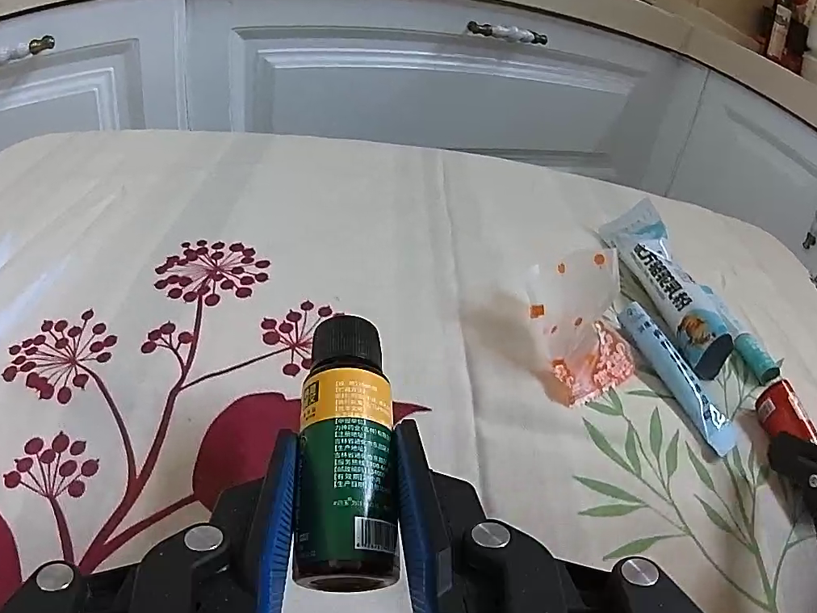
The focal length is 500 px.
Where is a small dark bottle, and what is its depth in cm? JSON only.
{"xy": [345, 526], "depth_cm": 9.4}
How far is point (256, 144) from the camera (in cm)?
35.9
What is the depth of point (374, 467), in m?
0.105
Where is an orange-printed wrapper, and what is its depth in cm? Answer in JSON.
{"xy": [587, 355], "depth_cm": 18.8}
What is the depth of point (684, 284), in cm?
21.8
